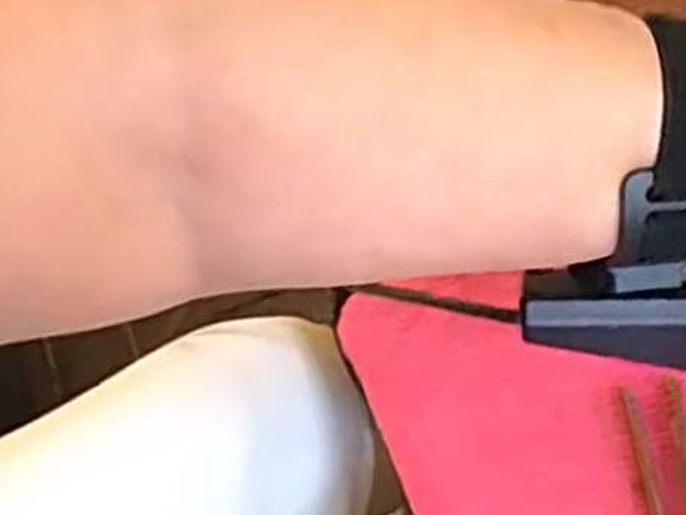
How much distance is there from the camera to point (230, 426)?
1.763 feet

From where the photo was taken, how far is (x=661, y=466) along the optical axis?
16.02 inches

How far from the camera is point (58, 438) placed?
1.764 ft

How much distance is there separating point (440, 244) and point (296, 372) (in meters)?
0.29

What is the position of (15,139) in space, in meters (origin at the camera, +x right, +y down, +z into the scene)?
(-0.061, -0.022, 0.229)

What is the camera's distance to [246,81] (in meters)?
0.24

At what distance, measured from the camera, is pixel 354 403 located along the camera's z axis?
56.9 centimetres

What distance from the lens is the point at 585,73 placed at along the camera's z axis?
26.6 cm

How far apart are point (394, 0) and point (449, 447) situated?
0.767ft

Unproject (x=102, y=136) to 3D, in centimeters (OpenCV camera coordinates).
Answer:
(-4.7, -2.4, 23.9)

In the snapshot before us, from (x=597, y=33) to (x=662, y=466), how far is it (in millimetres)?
204

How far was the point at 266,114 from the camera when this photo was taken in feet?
0.81

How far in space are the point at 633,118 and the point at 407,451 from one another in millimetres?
213

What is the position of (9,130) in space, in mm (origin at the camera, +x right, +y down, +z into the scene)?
(-61, -23, 228)

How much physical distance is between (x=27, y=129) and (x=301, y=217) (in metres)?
0.06

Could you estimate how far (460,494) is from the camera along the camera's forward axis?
16.86 inches

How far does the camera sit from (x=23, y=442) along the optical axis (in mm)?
545
